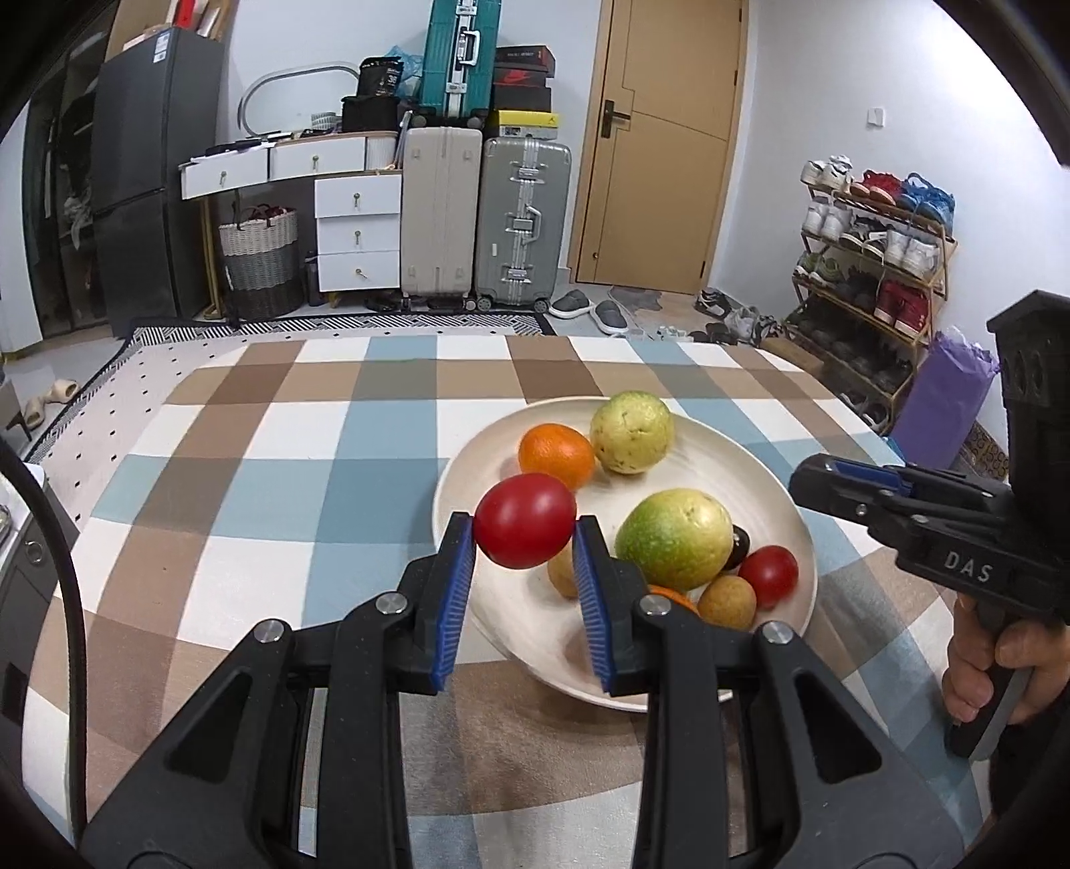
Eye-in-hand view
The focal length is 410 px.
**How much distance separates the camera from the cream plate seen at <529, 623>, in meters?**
It's about 0.181 meters away.

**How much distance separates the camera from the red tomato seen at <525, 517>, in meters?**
It's about 0.118 meters away.

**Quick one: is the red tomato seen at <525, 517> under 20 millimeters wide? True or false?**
False.

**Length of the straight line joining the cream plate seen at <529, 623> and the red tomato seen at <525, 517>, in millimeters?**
Best guess: 94 millimeters.

